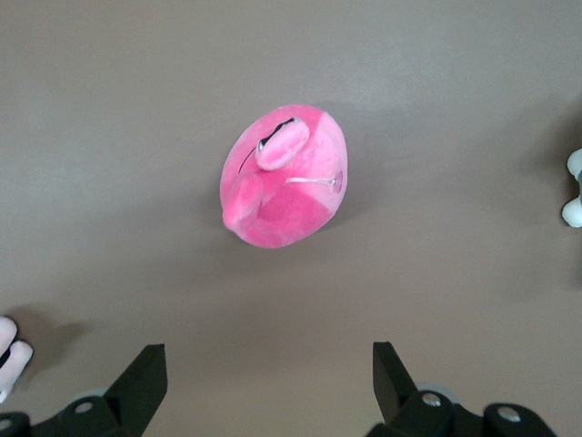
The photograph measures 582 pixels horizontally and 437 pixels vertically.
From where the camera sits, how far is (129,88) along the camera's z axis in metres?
0.506

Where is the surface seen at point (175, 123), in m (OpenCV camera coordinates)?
(-0.174, -0.142, 0.515)

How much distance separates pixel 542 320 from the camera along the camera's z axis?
1.825 feet

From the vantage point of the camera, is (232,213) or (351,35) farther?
(351,35)

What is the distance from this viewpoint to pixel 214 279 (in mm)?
570

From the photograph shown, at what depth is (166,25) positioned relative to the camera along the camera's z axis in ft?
1.587

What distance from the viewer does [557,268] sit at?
0.535m

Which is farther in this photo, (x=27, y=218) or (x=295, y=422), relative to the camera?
(x=295, y=422)

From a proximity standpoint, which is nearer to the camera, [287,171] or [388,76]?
[287,171]

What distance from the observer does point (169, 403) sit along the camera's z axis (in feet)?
2.073

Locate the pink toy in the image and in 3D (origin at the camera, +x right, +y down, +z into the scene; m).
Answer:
(283,177), at (-0.011, -0.044, 0.373)

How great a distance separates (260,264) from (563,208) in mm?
460

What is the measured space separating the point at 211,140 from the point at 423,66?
316mm

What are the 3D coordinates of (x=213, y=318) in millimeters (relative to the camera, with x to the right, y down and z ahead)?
(-133, 164, 587)

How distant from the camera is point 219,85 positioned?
49.9cm

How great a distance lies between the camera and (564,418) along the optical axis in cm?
59.5

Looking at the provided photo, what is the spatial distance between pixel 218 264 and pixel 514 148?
0.472 m

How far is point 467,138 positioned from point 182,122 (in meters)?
0.412
